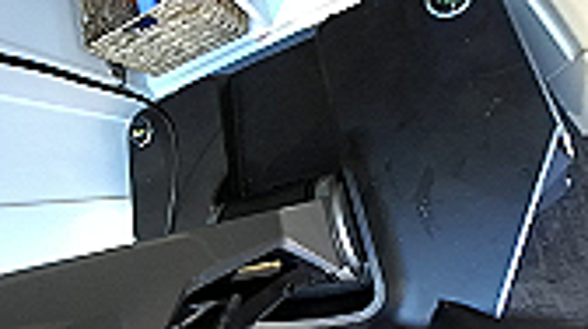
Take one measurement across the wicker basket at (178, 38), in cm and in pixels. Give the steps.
Actual size ≈ 32.6 cm
Edges: (85, 38), (236, 38)
Size in pixels = 236 − 85 = 151 px
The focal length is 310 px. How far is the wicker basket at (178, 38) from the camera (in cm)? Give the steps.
Depth = focal length × actual size / size in pixels = 310 × 32.6 / 151 = 66.9 cm
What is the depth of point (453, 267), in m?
0.34
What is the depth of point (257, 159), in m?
0.51
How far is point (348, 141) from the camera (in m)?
0.41
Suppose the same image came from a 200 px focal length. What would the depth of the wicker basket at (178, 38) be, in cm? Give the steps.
Depth = focal length × actual size / size in pixels = 200 × 32.6 / 151 = 43.2 cm
